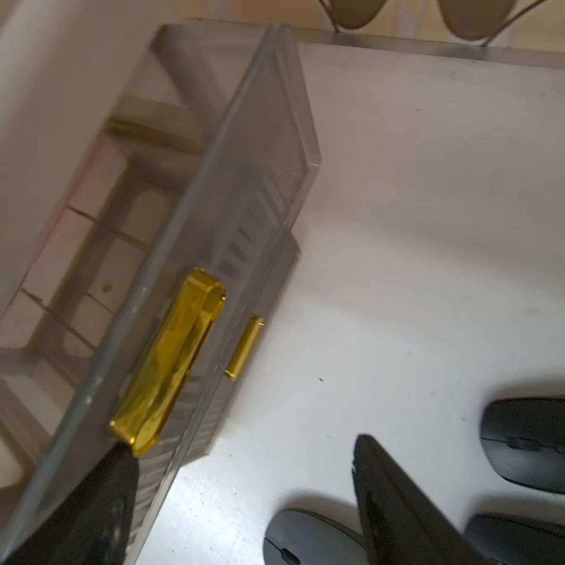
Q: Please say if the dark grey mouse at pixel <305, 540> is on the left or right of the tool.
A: The dark grey mouse at pixel <305, 540>? right.
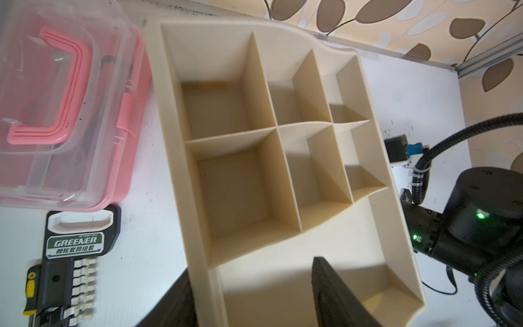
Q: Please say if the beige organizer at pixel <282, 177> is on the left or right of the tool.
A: The beige organizer at pixel <282, 177>? right.
